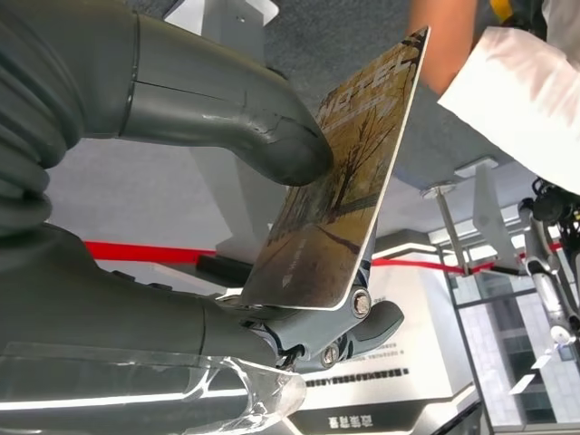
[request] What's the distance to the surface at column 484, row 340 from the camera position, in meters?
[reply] About 5.695 meters.
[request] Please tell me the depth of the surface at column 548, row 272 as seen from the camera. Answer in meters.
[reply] About 1.602 meters.
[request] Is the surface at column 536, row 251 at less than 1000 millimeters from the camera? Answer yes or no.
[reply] No.
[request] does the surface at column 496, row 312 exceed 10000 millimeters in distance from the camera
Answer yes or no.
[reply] No.
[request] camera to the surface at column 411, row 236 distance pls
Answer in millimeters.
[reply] About 5320 millimeters.
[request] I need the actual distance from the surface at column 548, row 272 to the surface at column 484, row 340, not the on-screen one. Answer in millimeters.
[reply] About 4776 millimeters.
